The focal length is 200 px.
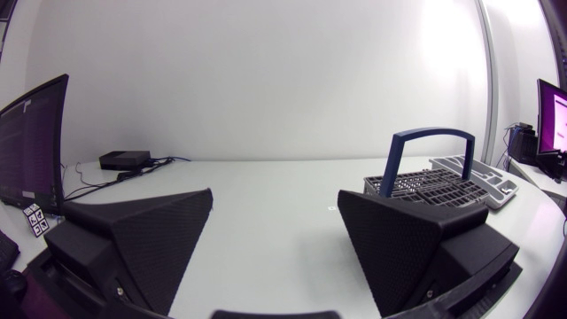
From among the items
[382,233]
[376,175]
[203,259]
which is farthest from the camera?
[376,175]

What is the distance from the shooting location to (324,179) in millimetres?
609

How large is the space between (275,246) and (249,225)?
8.5 centimetres

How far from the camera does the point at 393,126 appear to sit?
79.5 cm

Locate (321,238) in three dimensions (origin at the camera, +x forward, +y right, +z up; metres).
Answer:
(0.338, 0.085, -0.175)

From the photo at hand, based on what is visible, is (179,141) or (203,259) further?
(179,141)

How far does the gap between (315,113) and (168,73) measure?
628 mm

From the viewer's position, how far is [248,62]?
2.348ft

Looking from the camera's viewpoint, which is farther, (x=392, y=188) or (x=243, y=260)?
(x=243, y=260)

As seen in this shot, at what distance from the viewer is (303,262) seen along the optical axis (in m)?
0.279

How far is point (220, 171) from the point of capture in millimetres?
688

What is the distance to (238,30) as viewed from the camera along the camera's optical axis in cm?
68.1

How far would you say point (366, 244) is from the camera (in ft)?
0.241

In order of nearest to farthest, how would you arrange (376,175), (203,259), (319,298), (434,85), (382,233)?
(382,233) → (319,298) → (203,259) → (376,175) → (434,85)

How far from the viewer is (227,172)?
0.679 meters

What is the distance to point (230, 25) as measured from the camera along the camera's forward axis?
26.54 inches

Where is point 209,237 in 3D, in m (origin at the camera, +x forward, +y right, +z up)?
(0.340, -0.125, -0.176)

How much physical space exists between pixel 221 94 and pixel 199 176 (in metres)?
0.324

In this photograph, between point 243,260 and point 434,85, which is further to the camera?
point 434,85

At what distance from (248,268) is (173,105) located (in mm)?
708

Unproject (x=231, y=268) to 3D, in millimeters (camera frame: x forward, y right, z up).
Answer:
(264, -68, -193)

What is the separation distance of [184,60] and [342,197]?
809 millimetres

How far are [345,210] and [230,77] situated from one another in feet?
2.380
